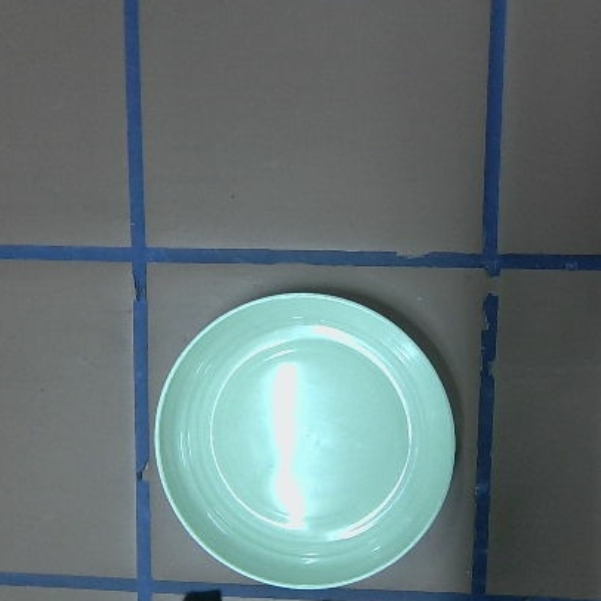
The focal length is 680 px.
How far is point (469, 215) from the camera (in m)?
0.46
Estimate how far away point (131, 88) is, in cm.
46.1
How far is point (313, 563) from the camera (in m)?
0.48
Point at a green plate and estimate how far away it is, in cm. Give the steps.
Pixel: (302, 437)
Opposite edges: (156, 441), (455, 441)
Apparent size = 455 - 156 = 299 px
Actual size ≈ 20.7 cm
Distance from the camera = focal length · actual size / apparent size = 680 · 20.7 / 299 = 47.1 cm
